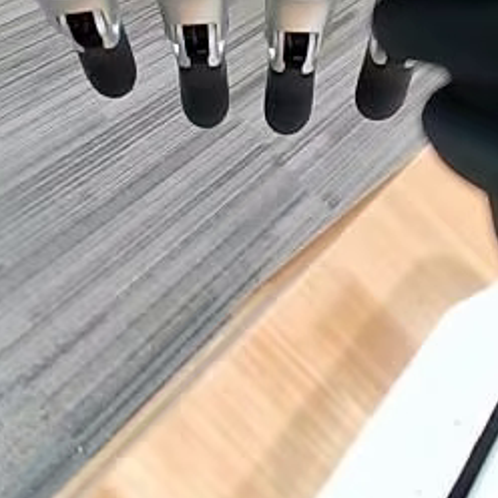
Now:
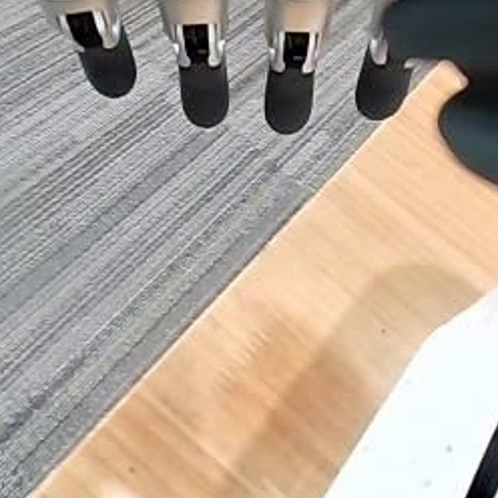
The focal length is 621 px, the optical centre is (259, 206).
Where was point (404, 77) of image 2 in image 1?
on the gripper
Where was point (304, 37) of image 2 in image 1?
on the gripper
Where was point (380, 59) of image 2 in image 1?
on the gripper
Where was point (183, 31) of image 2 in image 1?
on the gripper
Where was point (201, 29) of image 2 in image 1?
on the gripper
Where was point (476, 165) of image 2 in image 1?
on the gripper
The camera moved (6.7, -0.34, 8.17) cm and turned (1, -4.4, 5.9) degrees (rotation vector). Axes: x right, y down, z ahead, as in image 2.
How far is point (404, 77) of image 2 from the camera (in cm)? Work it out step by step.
Same point in image 1: it moves with the camera, so can't triangulate
Depth ≈ 14.4 cm
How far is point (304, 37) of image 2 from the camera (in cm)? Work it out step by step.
Same point in image 1: it moves with the camera, so can't triangulate
Depth ≈ 15.1 cm
